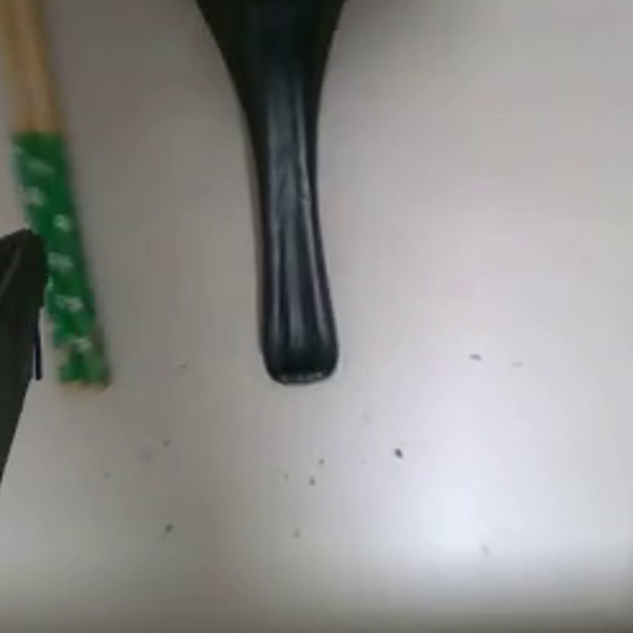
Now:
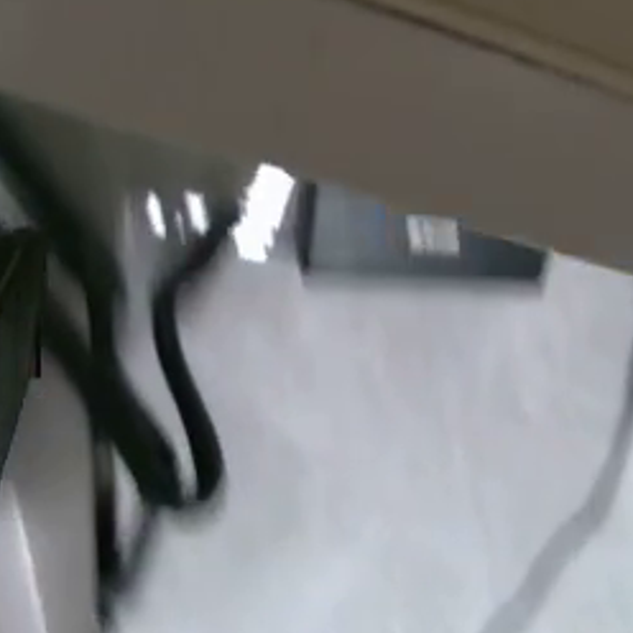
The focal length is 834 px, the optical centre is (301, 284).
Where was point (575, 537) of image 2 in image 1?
out of view
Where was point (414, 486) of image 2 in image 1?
out of view
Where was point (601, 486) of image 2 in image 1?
out of view
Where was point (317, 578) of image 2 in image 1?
out of view
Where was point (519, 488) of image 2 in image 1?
out of view
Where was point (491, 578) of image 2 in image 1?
out of view
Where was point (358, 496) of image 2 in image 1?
out of view
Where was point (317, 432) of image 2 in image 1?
out of view
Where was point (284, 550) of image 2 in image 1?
out of view
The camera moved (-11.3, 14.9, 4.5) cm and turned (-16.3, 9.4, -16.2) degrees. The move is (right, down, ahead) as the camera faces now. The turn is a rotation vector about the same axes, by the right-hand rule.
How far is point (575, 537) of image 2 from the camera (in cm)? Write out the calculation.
Same point in image 1: out of view, so can't triangulate
Estimated depth ≈ 96.3 cm
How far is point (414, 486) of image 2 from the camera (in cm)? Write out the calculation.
Same point in image 1: out of view, so can't triangulate
Estimated depth ≈ 89.6 cm
